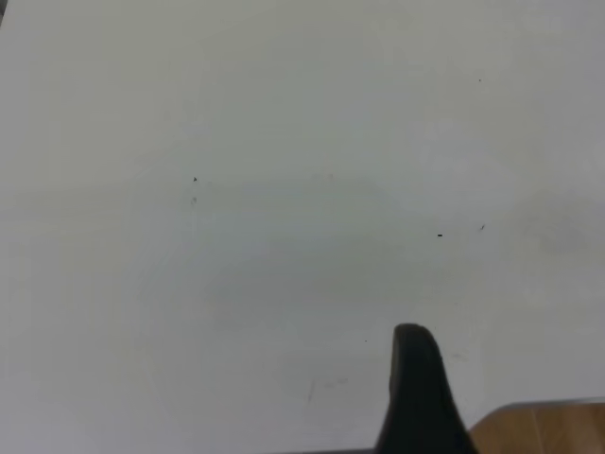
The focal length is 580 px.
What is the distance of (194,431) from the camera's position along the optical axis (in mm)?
408

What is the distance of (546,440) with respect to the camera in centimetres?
40.3

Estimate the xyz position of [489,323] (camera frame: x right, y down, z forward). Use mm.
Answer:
(135, 67, 435)

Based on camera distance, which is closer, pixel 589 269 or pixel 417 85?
pixel 589 269

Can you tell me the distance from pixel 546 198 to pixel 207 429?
323mm

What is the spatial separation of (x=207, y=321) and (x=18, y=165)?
0.751 feet

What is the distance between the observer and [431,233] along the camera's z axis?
0.47m

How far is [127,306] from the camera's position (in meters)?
0.45

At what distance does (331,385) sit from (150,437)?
13.1cm

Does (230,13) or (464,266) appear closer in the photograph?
(464,266)

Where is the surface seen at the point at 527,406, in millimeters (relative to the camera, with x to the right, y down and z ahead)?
(154, 121, 412)

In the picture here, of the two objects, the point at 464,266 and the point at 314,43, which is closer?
the point at 464,266

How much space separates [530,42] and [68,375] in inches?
19.57

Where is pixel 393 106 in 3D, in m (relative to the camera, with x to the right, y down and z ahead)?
(0.077, -0.116, 0.528)

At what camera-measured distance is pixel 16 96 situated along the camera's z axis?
548mm

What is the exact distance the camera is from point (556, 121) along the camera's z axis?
51.3cm

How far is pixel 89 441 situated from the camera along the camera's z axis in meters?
0.41

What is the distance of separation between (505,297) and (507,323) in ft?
0.07

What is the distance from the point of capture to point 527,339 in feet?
1.41

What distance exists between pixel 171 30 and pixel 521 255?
393 millimetres

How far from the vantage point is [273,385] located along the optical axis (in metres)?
0.42
